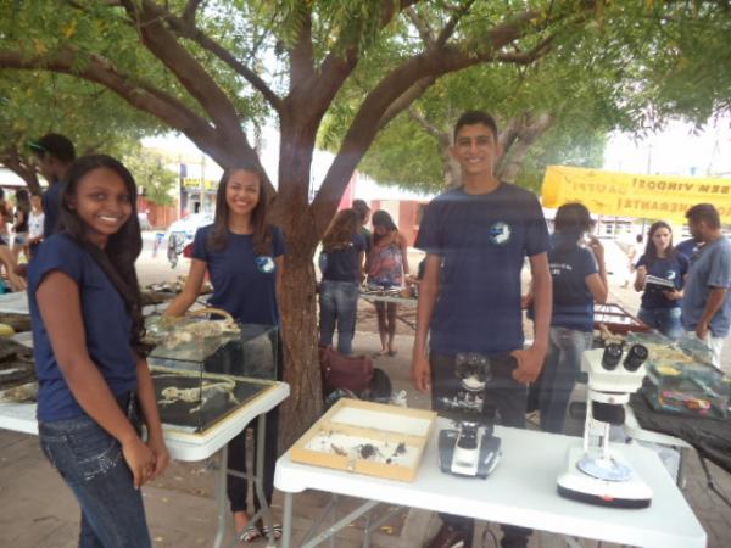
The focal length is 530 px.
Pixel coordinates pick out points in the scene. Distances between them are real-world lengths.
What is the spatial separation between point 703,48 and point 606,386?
5.29 feet

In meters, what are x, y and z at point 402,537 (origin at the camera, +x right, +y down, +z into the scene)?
(0.21, 1.50, 3.01)

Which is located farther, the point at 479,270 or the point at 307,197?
the point at 307,197

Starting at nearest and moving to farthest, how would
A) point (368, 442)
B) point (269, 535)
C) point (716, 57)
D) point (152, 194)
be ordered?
point (368, 442)
point (716, 57)
point (269, 535)
point (152, 194)

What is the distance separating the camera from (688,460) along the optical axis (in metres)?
4.13

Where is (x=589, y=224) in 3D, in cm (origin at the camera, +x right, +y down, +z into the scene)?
(160, -35, 380)

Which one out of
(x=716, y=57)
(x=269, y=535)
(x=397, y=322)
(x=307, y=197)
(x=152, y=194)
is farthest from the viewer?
(x=152, y=194)

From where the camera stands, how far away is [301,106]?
11.5 feet

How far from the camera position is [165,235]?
2508 cm

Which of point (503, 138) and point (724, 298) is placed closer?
point (724, 298)

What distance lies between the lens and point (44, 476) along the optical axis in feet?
11.8

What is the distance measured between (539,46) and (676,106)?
3.13 ft

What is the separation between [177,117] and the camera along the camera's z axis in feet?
11.6

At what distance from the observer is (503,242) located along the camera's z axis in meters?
2.34

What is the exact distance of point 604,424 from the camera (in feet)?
5.42

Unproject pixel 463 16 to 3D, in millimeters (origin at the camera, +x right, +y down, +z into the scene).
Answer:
(564, -1482, 3051)

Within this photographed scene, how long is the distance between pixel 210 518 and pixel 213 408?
1.59m

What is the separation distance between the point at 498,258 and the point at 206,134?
7.37 ft

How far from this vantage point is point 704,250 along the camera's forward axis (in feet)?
14.0

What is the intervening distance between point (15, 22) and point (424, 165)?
13393 millimetres

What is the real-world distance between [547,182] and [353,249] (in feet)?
12.1

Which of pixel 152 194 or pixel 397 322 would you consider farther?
pixel 152 194

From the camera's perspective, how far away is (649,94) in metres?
3.26
